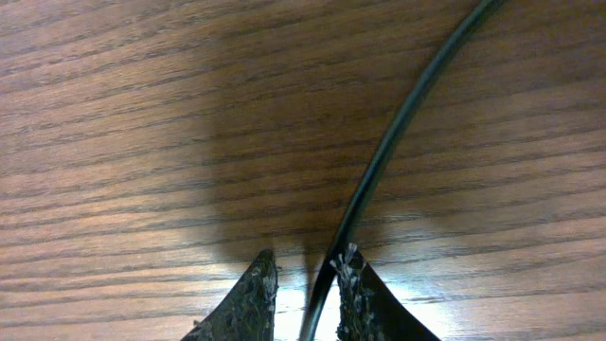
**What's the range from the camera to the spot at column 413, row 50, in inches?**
Close to 3.3 in.

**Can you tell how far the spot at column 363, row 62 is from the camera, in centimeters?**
Roughly 8.7 cm from the viewpoint.

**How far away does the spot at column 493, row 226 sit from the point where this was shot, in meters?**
The depth is 0.091 m.

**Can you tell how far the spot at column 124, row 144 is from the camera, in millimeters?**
Roughly 99 mm from the viewpoint.

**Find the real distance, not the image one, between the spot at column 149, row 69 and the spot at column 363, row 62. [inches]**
Straight line: 2.5 in.

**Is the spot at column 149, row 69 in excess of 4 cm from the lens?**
Yes

